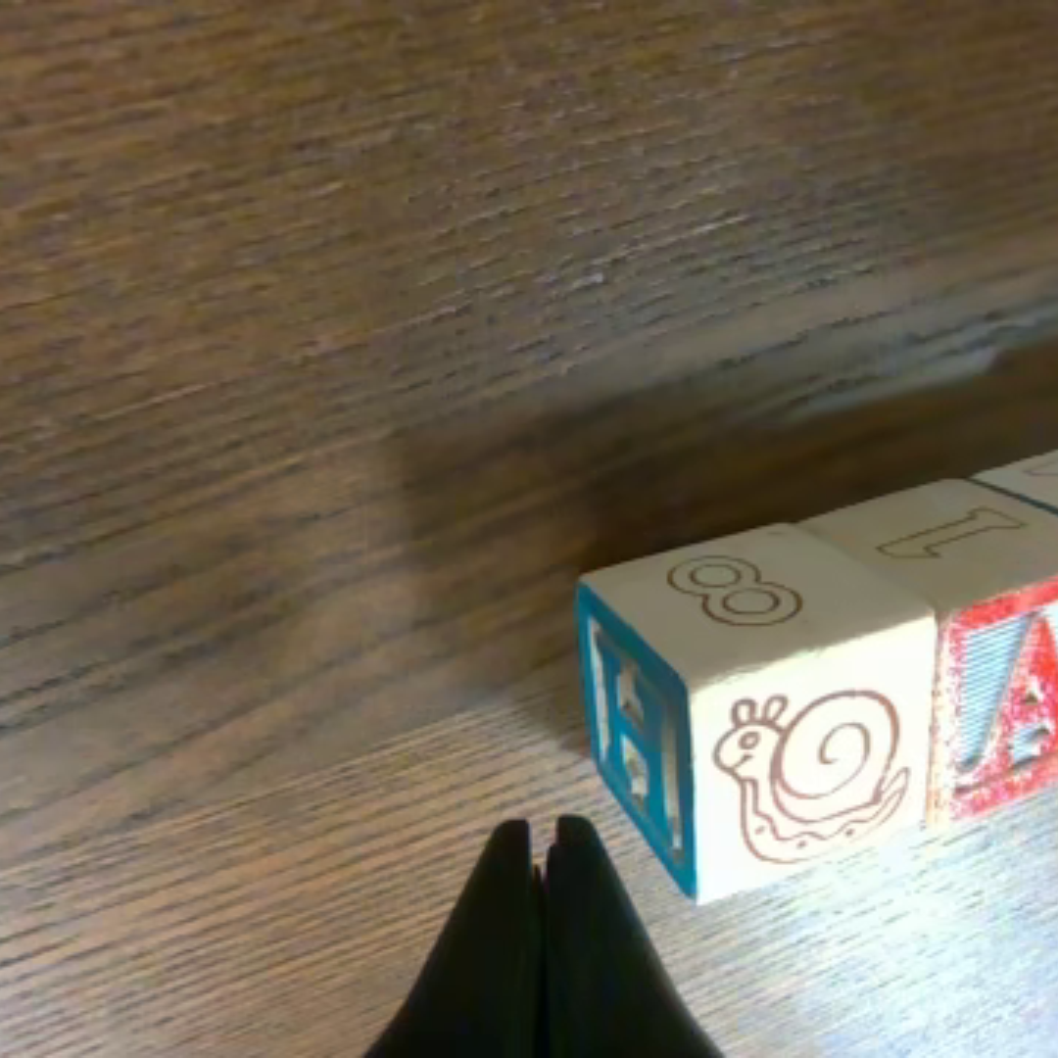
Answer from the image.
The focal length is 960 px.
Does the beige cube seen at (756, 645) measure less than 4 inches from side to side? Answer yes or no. Yes
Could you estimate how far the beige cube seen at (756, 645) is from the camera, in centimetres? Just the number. 9.9
